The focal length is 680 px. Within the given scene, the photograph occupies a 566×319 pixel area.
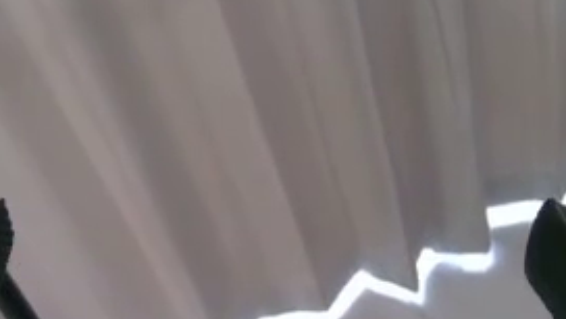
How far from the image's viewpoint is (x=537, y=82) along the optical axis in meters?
1.386

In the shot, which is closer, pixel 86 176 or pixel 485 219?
pixel 86 176

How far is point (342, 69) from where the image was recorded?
47.95 inches

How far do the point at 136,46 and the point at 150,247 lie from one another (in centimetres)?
39.5

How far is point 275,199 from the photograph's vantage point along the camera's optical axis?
4.217 feet

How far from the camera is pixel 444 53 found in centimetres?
126.2

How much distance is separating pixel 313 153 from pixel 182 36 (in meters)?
0.342

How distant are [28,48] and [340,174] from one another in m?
0.628

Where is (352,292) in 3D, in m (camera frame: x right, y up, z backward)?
(0.149, -0.295, -1.477)

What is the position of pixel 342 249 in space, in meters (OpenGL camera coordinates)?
(0.122, -0.195, -1.445)

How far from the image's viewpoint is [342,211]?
1.397 meters

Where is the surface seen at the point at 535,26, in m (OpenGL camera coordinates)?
(0.454, 0.236, -1.316)

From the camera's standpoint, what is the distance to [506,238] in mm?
1497

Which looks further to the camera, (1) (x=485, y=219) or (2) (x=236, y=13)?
(1) (x=485, y=219)

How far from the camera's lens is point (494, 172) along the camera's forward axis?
146.7 cm

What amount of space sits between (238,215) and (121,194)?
0.773 feet

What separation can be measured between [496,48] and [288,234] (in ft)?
1.688

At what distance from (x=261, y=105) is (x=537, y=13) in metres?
0.533

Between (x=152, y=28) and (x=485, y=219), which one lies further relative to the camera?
(x=485, y=219)

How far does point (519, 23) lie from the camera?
51.25 inches

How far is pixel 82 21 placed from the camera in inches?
40.42
